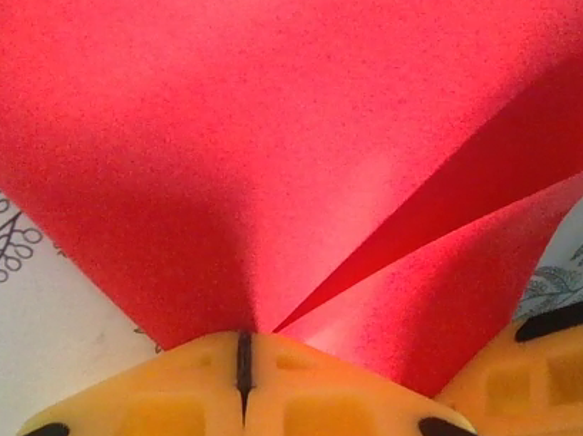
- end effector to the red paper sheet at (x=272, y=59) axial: 0.7 cm
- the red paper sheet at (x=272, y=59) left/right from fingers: 0.4 cm right
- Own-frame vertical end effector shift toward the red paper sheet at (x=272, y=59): up
